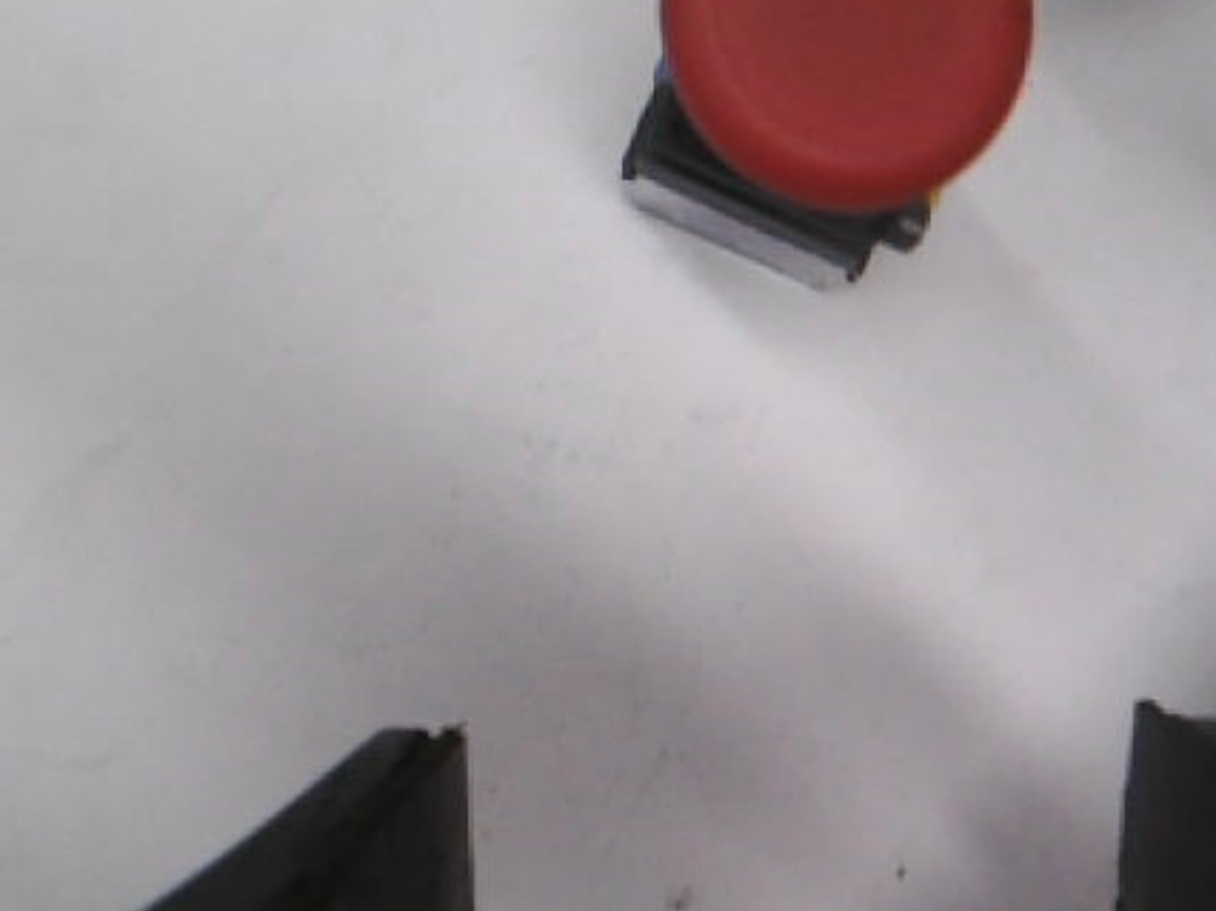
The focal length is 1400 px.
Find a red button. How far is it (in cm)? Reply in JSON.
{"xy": [846, 12], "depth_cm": 14.0}
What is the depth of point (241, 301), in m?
0.20
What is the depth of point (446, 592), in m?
0.21
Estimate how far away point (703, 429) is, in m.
0.21
